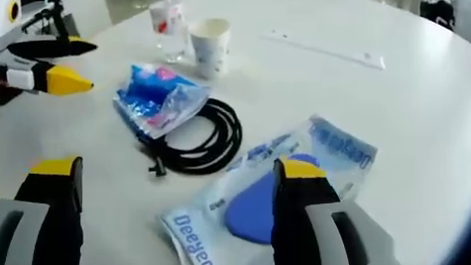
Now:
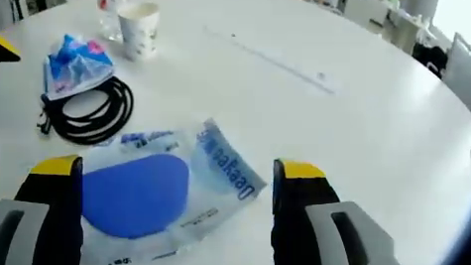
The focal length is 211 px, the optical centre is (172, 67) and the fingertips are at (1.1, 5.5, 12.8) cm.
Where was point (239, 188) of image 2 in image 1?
[358, 161]
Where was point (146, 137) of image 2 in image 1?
[269, 146]
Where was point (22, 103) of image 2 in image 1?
[108, 150]
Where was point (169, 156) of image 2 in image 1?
[296, 155]
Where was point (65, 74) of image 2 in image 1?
[166, 106]
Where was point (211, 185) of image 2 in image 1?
[338, 166]
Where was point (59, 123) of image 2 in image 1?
[173, 160]
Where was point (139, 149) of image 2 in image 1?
[267, 159]
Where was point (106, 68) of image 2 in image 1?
[202, 91]
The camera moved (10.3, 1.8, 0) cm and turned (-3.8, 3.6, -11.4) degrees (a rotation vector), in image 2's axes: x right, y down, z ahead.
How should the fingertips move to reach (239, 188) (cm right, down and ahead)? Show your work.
In image 1: (358, 161)
Lens distortion: too large to triangulate
Depth ≈ 15.3 cm
Right of the camera ≈ 5.7 cm
Down from the camera ≈ 10.4 cm
Offset = (right, down, depth) − fingertips = (5.7, 10.4, 15.3) − (1.1, 5.5, 12.8) = (4.6, 4.9, 2.5) cm
Would the fingertips close on that exact spot? no
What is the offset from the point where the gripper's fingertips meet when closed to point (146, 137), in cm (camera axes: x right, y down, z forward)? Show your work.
In image 1: (269, 146)
Lens distortion: too large to triangulate
Depth ≈ 21.2 cm
Right of the camera ≈ -2.8 cm
Down from the camera ≈ 7.3 cm
Offset = (right, down, depth) − fingertips = (-2.8, 7.3, 21.2) − (1.1, 5.5, 12.8) = (-3.9, 1.8, 8.4) cm
Would the fingertips close on that exact spot? no
